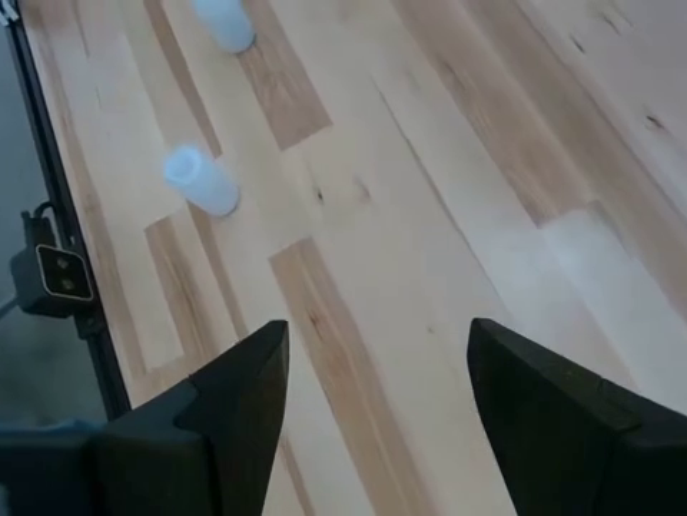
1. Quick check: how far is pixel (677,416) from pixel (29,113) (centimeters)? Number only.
55.0
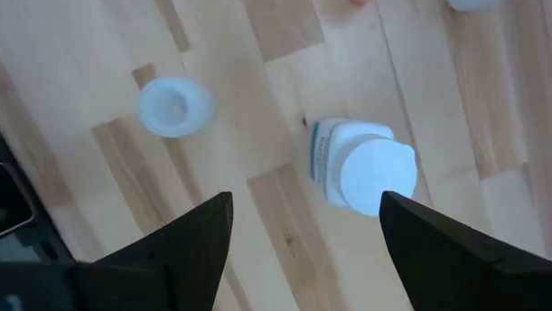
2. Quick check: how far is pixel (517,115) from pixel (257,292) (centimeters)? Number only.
25.3
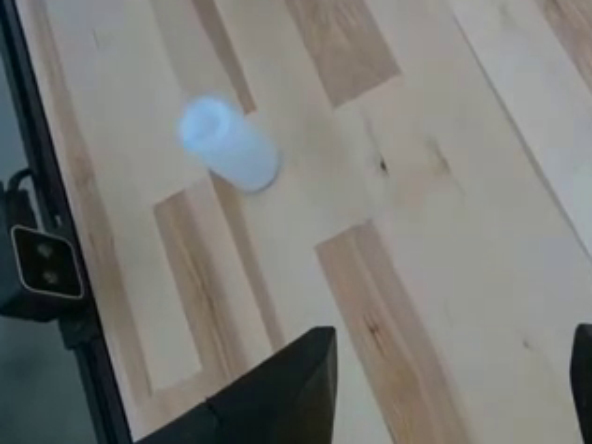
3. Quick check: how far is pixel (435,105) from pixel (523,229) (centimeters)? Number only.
9.1
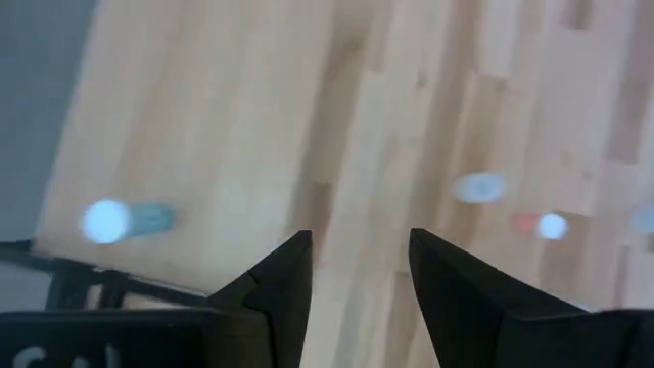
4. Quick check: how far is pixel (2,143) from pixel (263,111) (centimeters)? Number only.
135.7
